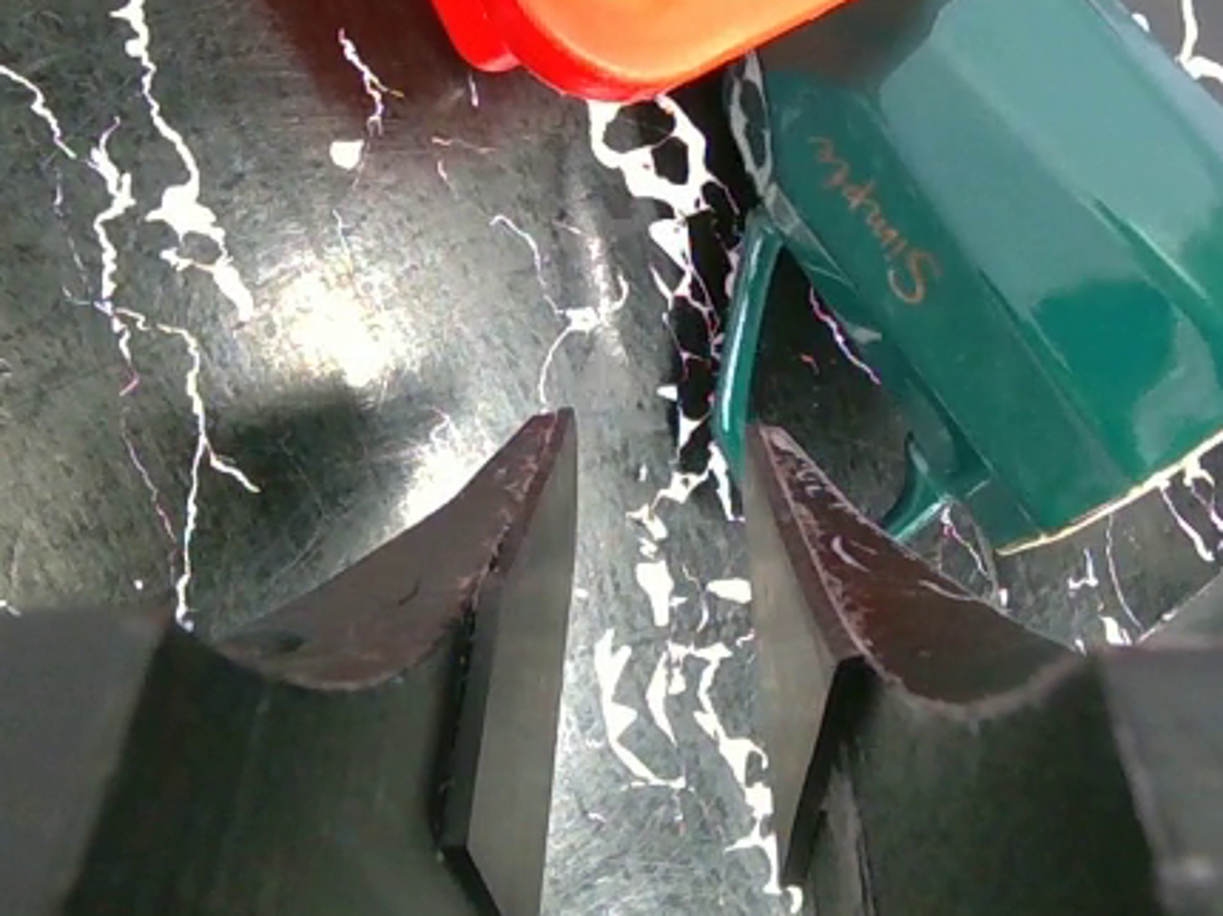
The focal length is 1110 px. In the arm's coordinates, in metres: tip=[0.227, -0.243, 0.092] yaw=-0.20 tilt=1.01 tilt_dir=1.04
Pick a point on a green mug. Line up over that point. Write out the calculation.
Green mug: at (1079, 277)
Where the gripper would land: (478, 425)
Error right in the picture ≈ 0.078 m
Error up in the picture ≈ 0.028 m
Picture right, in the arm's axes = (cos(yaw), sin(yaw)) = (cos(-0.20), sin(-0.20)) = (0.980, -0.199)
Picture up, in the arm's axes = (-sin(yaw), cos(yaw)) = (0.199, 0.980)
Move = error right · picture right + error up · picture up = 0.078 · (0.980, -0.199) + 0.028 · (0.199, 0.980) = (0.082, 0.012) m
Goal = tip + move = (0.227, -0.243) + (0.082, 0.012) = (0.309, -0.231) m
Distance to move = √(0.082² + 0.012²) = 0.083 m
Already lined up (within 0.02 m)? 0.083 ≥ 0.02, so no
